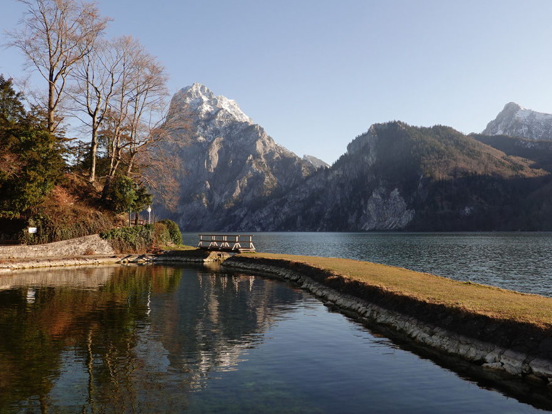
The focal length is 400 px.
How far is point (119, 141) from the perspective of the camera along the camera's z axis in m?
59.2

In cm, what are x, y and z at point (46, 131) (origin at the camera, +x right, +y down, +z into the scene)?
(-2725, -897, 4685)

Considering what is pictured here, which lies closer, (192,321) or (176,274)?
(192,321)

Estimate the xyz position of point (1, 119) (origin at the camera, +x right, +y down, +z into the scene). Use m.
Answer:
(-31.24, -9.91, 45.00)

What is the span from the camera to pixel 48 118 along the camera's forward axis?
5065 centimetres

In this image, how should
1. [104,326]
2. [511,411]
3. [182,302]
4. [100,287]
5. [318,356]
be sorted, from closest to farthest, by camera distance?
[511,411], [318,356], [104,326], [182,302], [100,287]

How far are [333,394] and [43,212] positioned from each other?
4641cm

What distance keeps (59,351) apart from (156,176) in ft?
158

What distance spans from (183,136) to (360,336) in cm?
4810

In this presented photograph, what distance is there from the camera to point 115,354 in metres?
14.9

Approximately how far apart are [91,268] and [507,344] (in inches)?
1658

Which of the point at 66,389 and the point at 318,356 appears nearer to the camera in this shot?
the point at 66,389

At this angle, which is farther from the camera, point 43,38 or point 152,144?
point 152,144

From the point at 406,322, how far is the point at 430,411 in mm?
8824

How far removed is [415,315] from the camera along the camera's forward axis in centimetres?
1948

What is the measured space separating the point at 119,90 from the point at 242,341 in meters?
48.2

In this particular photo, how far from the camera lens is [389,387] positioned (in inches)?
494

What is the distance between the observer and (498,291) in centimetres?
2263

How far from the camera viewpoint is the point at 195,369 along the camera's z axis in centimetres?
1361

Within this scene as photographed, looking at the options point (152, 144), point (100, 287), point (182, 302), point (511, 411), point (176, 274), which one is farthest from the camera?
point (152, 144)

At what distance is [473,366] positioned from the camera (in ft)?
48.3

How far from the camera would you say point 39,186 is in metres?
45.5

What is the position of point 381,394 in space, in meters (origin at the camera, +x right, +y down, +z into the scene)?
(3.18, 5.65, 11.92)
